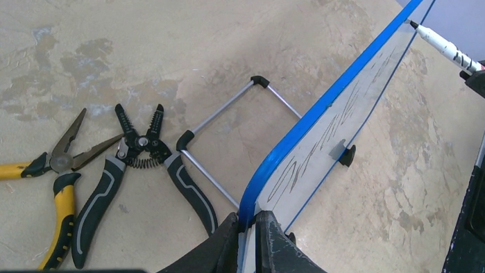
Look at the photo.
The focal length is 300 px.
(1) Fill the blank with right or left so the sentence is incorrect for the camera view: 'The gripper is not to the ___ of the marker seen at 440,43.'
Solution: left
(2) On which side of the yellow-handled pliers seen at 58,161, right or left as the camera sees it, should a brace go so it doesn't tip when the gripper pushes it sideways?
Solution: left
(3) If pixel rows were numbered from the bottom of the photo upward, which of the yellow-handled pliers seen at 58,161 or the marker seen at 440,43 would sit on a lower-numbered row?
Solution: the yellow-handled pliers
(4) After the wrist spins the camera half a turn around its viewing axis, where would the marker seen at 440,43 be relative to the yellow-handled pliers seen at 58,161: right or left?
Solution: left
